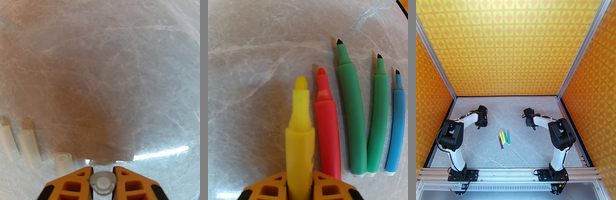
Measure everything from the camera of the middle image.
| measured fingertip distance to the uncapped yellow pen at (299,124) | 4.9 centimeters. |
